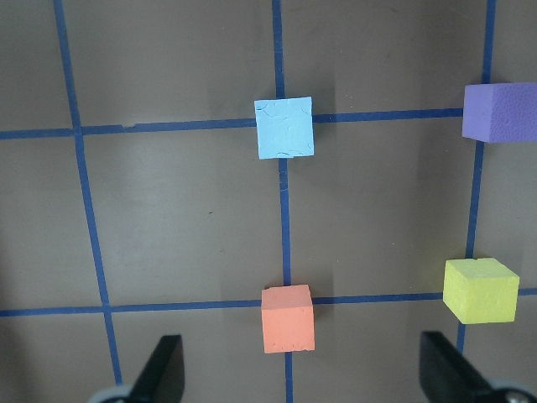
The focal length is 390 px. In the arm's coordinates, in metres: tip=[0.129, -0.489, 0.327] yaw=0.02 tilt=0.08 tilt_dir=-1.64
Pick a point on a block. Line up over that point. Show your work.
Block: at (480, 287)
Going straight down, the gripper lands at: (282, 196)
Error right in the image: about 0.224 m
Error up in the image: about -0.102 m
Image right, in the arm's axes = (cos(yaw), sin(yaw)) = (cos(0.02), sin(0.02)) = (1.000, 0.020)
Image up, in the arm's axes = (-sin(yaw), cos(yaw)) = (-0.020, 1.000)
Move = error right * image right + error up * image up = 0.224 * (1.000, 0.020) + (-0.102) * (-0.020, 1.000) = (0.226, -0.098) m
Goal = tip + move = (0.129, -0.489) + (0.226, -0.098) = (0.355, -0.587) m
Length of the move = sqrt(0.226^2 + (-0.098)^2) = 0.246 m
Lined up to begin with (within 0.02 m)? 0.246 >= 0.02, so no
